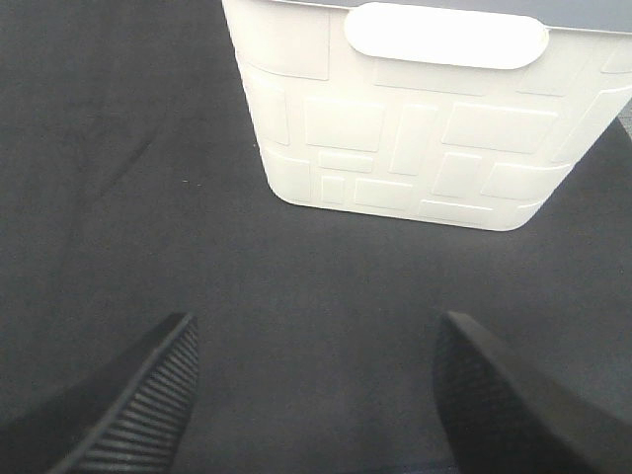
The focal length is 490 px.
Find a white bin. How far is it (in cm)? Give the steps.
Pixel: (434, 118)
Edges: (246, 99), (603, 131)
Size in the image = sqrt((603 - 246)^2 + (131 - 99)^2) = 358 px
True size ≈ 20.4 cm
Distance from the camera = focal length * true size / size in the image = 490 * 20.4 / 358 = 27.9 cm
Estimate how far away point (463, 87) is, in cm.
25.7
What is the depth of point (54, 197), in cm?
40.1
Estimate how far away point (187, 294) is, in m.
0.35
